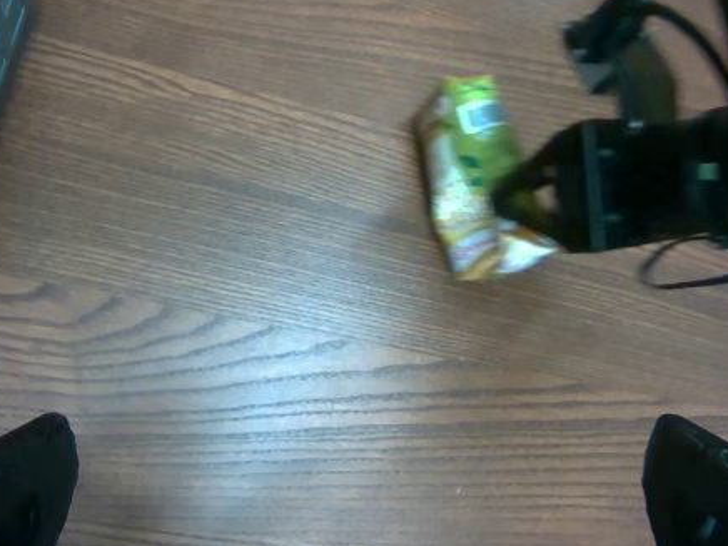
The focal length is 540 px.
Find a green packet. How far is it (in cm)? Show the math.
Position in the image: (473, 154)
Endpoints: (441, 83), (507, 272)
Span in the image = √((507 − 441)² + (272 − 83)²) = 200 px
True span ≈ 14.0 cm
Distance from the camera = focal length × true span ÷ span in the image = 540 × 14.0 ÷ 200 = 37.8 cm
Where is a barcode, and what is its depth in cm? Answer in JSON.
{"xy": [480, 112], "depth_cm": 36.8}
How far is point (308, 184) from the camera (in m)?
0.374
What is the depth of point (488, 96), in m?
0.375
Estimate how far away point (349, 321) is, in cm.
35.4
